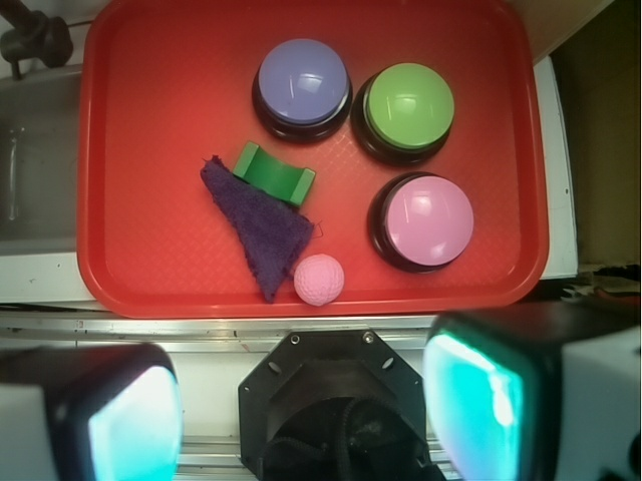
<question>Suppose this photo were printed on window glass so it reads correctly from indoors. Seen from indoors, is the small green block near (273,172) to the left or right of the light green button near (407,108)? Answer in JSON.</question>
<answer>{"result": "left"}</answer>
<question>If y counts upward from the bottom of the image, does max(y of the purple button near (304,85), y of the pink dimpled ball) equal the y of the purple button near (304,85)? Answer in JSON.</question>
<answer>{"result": "yes"}</answer>
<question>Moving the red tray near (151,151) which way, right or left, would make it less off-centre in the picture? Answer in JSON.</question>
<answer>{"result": "right"}</answer>
